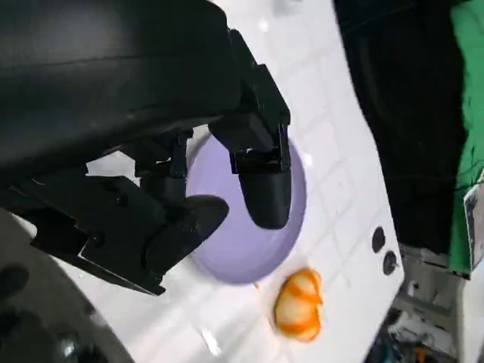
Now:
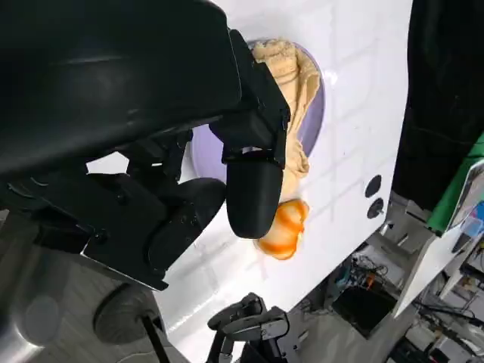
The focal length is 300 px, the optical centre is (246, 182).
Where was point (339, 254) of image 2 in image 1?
[370, 323]
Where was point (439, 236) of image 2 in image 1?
[468, 278]
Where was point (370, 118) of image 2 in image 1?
[349, 173]
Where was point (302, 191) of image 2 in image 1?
[306, 260]
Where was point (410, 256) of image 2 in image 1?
[449, 312]
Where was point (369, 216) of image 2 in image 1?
[386, 272]
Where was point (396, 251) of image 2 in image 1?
[432, 309]
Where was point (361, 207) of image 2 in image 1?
[374, 265]
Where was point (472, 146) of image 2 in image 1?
[455, 179]
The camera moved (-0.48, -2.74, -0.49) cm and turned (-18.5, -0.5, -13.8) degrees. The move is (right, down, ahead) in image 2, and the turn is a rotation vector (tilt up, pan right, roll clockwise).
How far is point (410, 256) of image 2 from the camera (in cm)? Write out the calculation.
Match in image 1: (449, 312)
Lens distortion: small
With the camera's turn undone = (449, 312) rotated by (18.5, 0.5, 13.8) degrees = (410, 248)
Parallax in y = 248 - 256 = -8 px, too small to triangulate
Depth by eye ≈ 124.7 cm
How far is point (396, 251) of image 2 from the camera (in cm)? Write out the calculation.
Match in image 1: (432, 309)
Lens distortion: small
With the camera's turn undone = (432, 309) rotated by (18.5, 0.5, 13.8) degrees = (396, 243)
Parallax in y = 243 - 251 = -8 px, too small to triangulate
Depth by eye ≈ 131.3 cm
